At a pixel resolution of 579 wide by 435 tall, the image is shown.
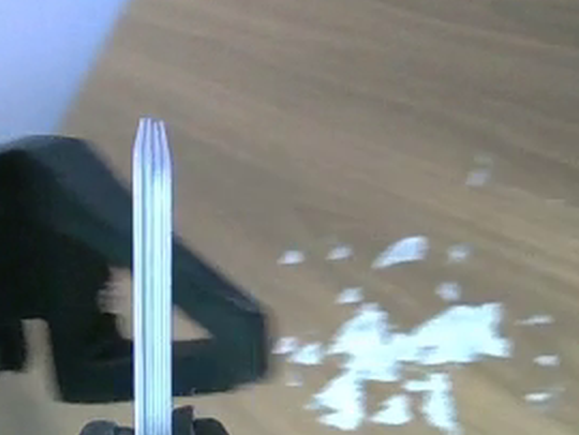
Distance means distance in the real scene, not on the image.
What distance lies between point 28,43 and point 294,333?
1.442ft

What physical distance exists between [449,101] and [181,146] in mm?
217

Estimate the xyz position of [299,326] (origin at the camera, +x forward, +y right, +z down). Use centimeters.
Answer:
(46.5, 0.4, 5.9)

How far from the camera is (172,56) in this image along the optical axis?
659mm

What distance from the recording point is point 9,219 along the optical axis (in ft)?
0.640

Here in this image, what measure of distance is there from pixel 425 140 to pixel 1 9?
0.453 m

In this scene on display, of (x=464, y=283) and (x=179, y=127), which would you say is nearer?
(x=464, y=283)

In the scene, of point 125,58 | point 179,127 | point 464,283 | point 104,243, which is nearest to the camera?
point 104,243

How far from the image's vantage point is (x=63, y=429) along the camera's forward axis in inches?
22.39

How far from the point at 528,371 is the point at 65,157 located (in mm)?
248

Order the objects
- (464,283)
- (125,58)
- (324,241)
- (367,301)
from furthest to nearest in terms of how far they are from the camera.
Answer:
(125,58)
(324,241)
(367,301)
(464,283)

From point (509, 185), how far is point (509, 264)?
0.131 feet

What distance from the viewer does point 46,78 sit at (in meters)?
0.774

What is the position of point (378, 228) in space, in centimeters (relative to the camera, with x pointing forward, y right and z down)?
(45.5, 4.5, 0.5)

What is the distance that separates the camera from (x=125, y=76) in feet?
2.288

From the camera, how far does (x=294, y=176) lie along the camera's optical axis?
51.3cm

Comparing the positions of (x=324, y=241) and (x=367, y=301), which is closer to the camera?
(x=367, y=301)

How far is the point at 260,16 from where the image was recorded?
0.600 m

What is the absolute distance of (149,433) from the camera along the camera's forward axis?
3.43 inches

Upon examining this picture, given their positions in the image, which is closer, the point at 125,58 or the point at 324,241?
the point at 324,241

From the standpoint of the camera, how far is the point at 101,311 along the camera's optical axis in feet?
0.667

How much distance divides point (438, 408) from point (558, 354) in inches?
2.29

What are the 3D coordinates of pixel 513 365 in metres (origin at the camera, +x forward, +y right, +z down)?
(0.379, 0.093, 0.062)
